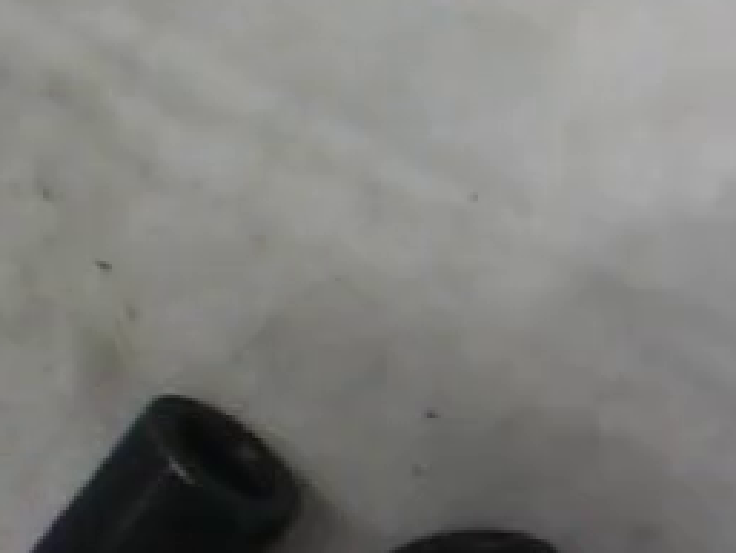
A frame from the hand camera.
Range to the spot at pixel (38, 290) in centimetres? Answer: 13.8
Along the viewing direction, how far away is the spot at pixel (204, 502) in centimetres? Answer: 12.6
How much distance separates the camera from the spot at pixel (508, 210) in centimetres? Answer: 13.1
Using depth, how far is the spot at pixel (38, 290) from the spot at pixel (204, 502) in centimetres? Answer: 2.8
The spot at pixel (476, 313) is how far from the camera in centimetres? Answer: 13.3
